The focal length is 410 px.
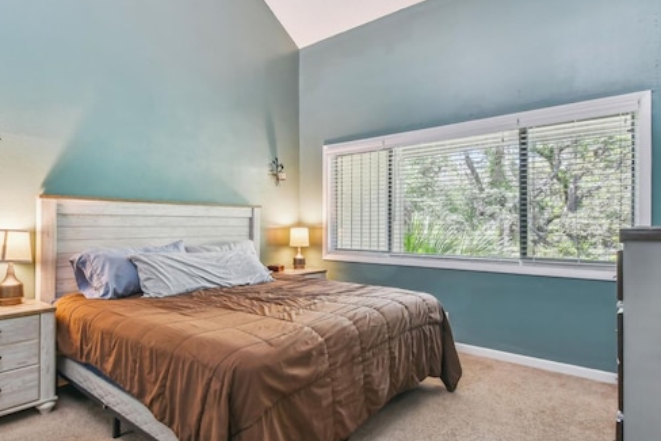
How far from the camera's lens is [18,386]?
2262mm

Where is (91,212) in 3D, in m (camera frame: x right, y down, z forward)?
(-1.84, -0.06, 3.02)

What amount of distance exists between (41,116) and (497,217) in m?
3.74

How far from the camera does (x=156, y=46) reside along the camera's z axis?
3577mm

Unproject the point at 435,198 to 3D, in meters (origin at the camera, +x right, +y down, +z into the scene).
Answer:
(1.01, -0.21, 4.13)

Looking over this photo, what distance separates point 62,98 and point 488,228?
3.64 meters

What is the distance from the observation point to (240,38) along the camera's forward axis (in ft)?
14.3

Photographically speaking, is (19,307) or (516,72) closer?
(19,307)

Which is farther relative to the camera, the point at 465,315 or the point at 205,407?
the point at 465,315

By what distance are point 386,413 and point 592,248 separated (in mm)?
2072

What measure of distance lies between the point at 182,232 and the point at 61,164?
44.0 inches

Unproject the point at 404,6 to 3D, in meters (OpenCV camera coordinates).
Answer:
(0.72, -2.14, 4.23)

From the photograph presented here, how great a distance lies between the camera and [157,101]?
141 inches

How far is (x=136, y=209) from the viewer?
10.9 ft

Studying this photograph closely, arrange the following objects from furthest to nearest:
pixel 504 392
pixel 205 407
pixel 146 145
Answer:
pixel 146 145 → pixel 504 392 → pixel 205 407

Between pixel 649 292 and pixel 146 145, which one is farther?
pixel 146 145

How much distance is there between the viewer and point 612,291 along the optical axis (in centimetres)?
320

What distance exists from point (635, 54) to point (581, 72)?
0.33 m

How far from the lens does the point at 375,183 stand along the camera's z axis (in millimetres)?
4537

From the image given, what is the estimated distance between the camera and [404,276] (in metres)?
4.23

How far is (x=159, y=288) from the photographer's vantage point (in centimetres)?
271

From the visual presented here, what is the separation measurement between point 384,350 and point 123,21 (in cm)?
328

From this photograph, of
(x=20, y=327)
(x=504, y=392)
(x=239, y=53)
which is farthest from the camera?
(x=239, y=53)
